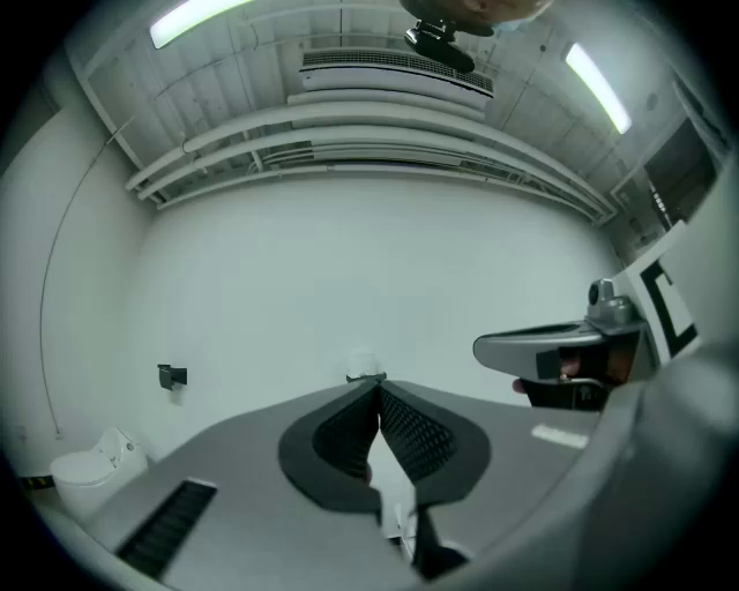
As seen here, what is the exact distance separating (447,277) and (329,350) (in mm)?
759

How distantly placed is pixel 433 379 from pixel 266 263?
1.11 meters

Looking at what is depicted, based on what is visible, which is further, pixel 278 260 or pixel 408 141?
pixel 408 141

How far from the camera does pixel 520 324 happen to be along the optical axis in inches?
35.44

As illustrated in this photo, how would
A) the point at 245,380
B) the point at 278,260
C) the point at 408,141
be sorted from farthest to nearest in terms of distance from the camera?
the point at 408,141
the point at 278,260
the point at 245,380

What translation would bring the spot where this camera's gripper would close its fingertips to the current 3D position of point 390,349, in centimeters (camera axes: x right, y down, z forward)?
(8.5, 21.0, 70.6)

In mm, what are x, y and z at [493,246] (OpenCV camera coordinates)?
(882, -350, 1087)

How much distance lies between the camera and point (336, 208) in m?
1.09

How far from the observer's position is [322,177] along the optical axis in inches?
47.47

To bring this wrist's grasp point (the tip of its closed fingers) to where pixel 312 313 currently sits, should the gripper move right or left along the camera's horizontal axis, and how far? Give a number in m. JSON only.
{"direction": "left", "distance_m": 0.305}

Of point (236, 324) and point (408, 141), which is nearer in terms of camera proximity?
point (236, 324)

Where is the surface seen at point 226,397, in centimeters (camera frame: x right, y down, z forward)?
(-74.2, 53.0, 66.4)

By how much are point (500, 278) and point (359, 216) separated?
1.02 meters

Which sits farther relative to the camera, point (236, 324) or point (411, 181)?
point (411, 181)

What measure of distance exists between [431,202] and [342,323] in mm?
1075

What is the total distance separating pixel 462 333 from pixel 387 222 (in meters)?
0.81

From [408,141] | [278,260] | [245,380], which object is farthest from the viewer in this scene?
[408,141]

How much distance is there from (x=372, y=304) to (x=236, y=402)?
87.4 cm

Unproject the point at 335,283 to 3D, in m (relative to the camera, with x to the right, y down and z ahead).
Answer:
(-0.191, -0.060, 0.910)

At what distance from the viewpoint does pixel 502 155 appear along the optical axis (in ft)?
3.30

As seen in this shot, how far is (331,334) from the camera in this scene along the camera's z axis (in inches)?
32.35

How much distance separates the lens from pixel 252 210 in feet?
3.48

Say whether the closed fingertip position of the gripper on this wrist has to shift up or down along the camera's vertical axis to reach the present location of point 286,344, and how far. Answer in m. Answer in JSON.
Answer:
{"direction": "down", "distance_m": 0.191}

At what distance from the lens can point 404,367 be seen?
2.591 feet

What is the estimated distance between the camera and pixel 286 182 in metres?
1.17

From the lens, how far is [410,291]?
0.92 m

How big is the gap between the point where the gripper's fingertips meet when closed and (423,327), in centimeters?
80.2
